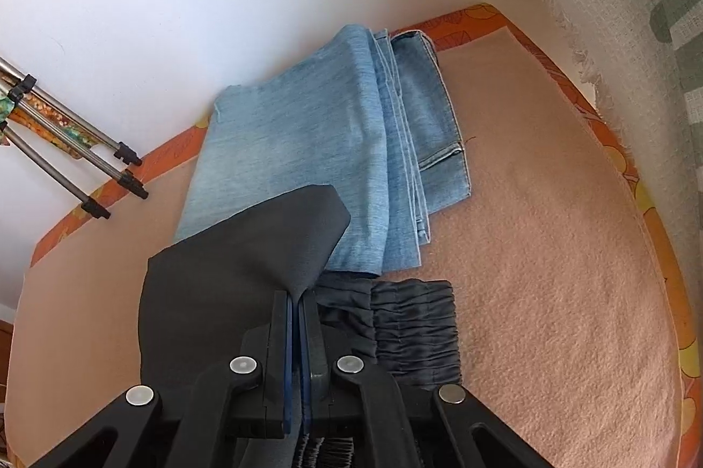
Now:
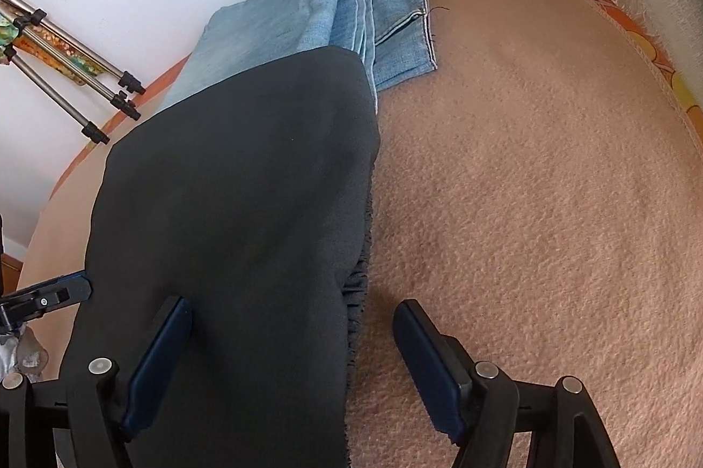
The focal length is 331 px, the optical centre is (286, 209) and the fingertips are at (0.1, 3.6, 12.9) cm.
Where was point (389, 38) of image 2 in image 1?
[433, 167]
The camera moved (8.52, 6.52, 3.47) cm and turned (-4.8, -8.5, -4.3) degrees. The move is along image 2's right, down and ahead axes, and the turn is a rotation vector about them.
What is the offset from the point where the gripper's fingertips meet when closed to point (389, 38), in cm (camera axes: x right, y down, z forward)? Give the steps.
Same point in image 1: (433, 167)
Lens distortion: noticeable, but triangulation still works here
Without the rotation = (433, 167) rotated by (4.8, 8.5, 4.3) degrees = (503, 148)
Parallax in x = 503 - 389 = 114 px
Pixels from centre = 503 - 286 = 217 px
Depth = (focal length · move right - pixels from centre · move ahead) / parallax = (331 · 8.52 - 217 · 3.47) / 114 = (2820.12 - 752.99) / 114 = 2067.13 / 114 = 18.1 cm
Right of the camera ≈ 6.6 cm
Down from the camera ≈ -10.7 cm
From the fingertips = (right, down, depth) - fingertips = (6.6, -10.7, 18.1) - (0.1, 3.6, 12.9) = (6.5, -14.3, 5.2) cm
Between the fingers? no
